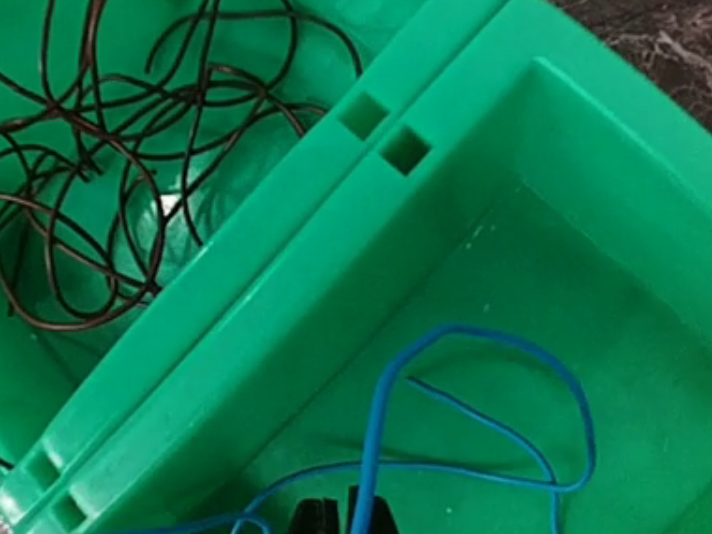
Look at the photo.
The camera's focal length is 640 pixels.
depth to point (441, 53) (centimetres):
10
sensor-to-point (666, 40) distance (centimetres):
17
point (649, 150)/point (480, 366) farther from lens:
point (480, 366)
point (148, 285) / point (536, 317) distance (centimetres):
11
